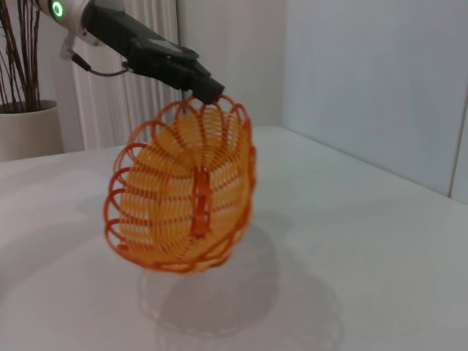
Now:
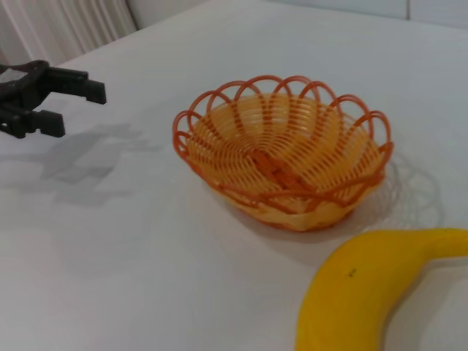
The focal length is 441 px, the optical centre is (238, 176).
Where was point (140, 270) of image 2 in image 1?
out of view
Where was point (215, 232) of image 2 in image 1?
out of view
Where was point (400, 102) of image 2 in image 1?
[433, 276]
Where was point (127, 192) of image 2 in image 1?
[154, 288]
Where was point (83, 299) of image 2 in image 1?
out of view
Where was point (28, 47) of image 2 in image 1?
[85, 118]
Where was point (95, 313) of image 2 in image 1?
out of view
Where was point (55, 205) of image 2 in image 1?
[83, 281]
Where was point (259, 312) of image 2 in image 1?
out of view
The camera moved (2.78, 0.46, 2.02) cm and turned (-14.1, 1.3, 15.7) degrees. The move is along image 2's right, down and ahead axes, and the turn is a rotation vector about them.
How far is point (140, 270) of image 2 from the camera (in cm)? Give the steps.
Match in image 1: out of view, so can't triangulate
Depth by eye ≈ 28.4 cm
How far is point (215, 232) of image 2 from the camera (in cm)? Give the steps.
Match in image 1: out of view, so can't triangulate
Depth by eye ≈ 29.5 cm
